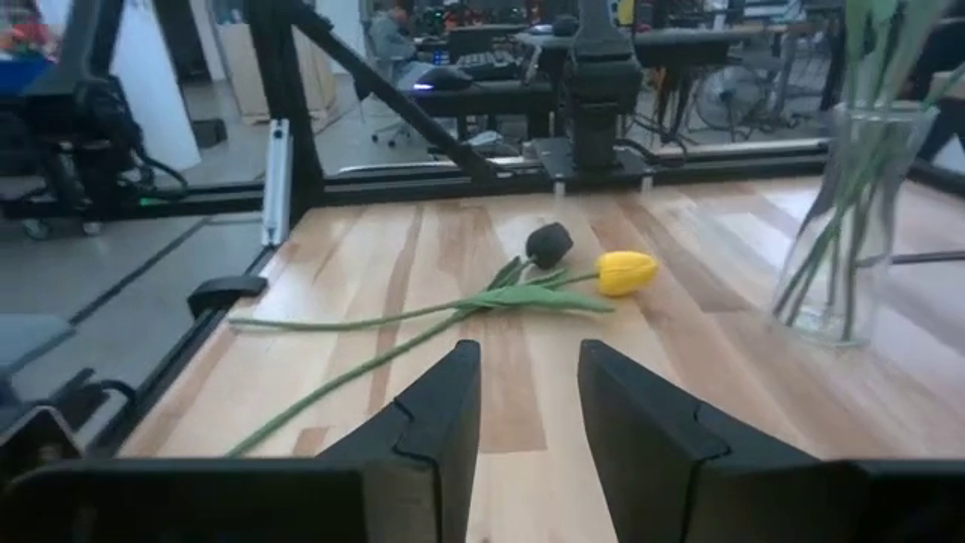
gripper opening for the yellow tulip: 43 mm.
camera range to the yellow tulip: 366 mm.
